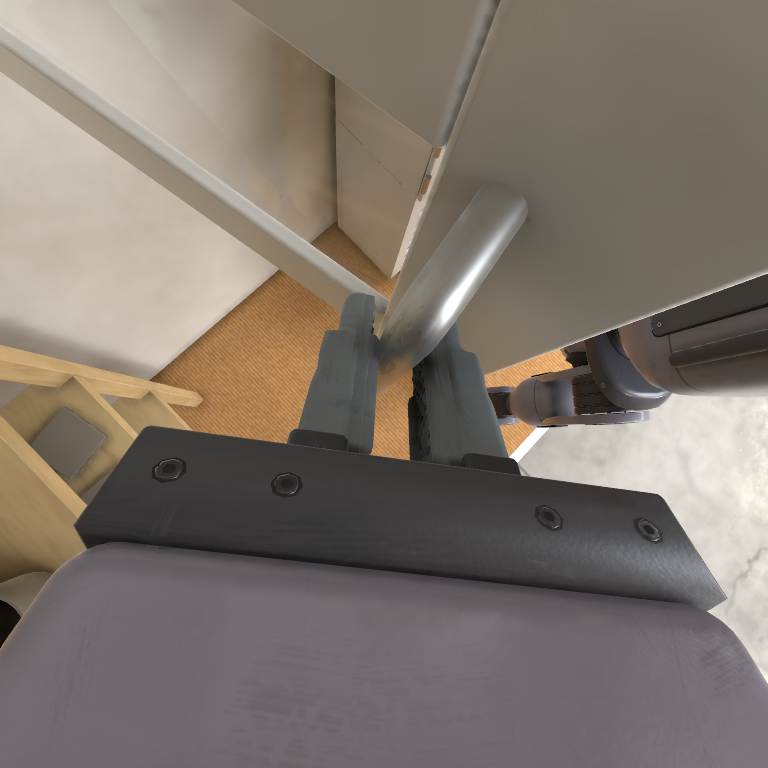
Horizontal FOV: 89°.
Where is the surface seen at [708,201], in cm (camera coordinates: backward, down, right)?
(-6.9, -3.2, 5.8)

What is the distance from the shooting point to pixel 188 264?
106.2cm

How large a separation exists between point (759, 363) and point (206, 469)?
0.435m

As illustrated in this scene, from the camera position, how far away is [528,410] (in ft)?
2.821

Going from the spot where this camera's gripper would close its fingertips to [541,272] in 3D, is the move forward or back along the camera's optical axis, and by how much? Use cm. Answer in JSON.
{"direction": "back", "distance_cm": 3.8}

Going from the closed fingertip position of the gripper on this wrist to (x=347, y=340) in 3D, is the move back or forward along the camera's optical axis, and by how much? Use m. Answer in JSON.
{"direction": "back", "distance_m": 0.038}

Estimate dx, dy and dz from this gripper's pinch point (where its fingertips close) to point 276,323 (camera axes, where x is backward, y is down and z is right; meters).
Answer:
(-1.334, -0.210, -0.414)

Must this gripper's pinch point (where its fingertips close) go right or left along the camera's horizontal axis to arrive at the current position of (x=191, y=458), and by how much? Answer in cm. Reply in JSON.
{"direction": "left", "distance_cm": 3.5}

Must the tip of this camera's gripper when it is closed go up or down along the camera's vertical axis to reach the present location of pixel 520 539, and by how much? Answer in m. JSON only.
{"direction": "down", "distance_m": 0.044}

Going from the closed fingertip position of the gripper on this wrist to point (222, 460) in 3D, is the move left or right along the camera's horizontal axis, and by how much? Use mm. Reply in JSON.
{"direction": "left", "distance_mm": 30}

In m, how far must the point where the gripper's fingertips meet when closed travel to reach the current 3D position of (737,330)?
0.355

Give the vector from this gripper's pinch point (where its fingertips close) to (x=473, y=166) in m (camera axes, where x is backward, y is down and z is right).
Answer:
(0.057, -0.033, 0.018)

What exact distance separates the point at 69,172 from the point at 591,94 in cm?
84.8

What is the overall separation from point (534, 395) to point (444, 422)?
814 mm

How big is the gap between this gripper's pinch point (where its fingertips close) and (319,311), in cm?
140.5

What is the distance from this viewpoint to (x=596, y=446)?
1571mm

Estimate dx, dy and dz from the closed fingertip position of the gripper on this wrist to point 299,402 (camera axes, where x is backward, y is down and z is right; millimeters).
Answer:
(-1310, 90, -321)

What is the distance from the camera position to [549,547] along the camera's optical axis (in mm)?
60

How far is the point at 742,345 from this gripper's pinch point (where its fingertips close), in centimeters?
33.5

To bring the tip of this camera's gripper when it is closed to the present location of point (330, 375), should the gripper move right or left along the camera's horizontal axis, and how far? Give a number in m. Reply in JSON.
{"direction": "left", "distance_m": 0.018}
